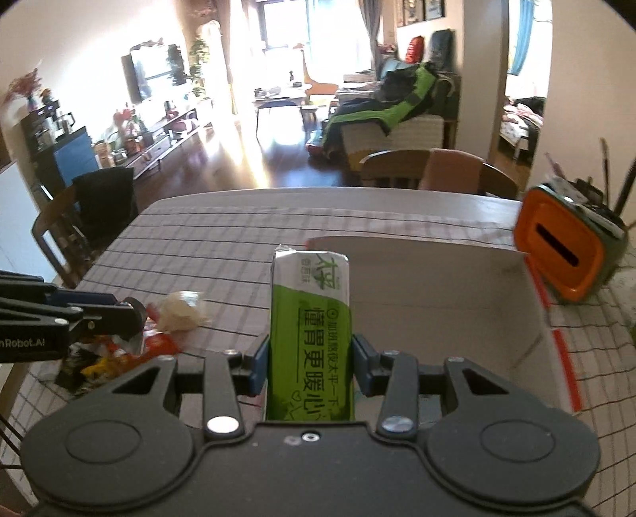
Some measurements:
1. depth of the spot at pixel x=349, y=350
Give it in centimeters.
12.7cm
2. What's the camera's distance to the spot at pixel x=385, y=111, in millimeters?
1611mm
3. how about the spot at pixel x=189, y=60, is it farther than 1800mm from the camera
yep
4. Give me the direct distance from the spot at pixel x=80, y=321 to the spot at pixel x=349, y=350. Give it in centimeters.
14.6cm
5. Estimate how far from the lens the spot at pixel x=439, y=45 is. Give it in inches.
61.6in
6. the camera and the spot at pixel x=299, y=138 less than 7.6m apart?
yep
